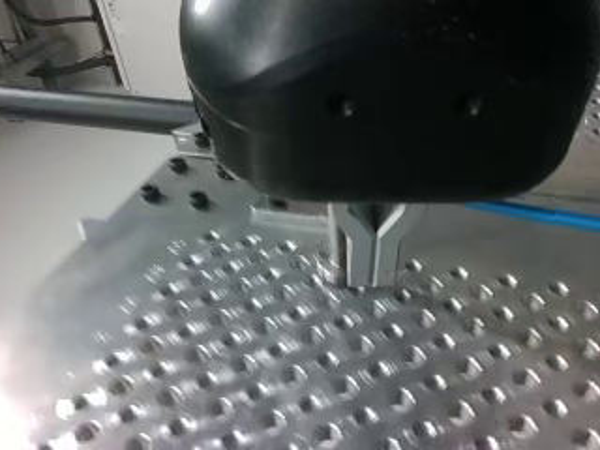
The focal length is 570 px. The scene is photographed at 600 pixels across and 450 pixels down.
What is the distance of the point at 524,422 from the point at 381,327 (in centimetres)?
6.4

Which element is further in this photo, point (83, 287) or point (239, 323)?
point (83, 287)

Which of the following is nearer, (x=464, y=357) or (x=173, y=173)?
(x=464, y=357)

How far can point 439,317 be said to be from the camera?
8.97 inches

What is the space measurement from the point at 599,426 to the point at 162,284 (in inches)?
7.25

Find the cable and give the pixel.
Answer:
(591, 222)

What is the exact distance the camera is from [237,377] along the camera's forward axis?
0.702 feet

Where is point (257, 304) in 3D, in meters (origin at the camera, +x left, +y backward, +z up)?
(0.018, -0.245, -0.034)

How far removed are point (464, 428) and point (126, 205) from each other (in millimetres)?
213

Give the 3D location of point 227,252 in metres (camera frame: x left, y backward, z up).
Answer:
(0.035, -0.277, -0.013)

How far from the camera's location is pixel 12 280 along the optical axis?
1.341m

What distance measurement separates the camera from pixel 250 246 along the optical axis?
0.908 feet

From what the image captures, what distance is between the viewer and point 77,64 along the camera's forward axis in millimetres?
2065

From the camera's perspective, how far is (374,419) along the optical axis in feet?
0.633

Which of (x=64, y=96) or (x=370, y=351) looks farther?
(x=64, y=96)

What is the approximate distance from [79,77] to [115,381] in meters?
2.125

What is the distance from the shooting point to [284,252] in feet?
0.889

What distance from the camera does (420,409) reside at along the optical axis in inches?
7.63
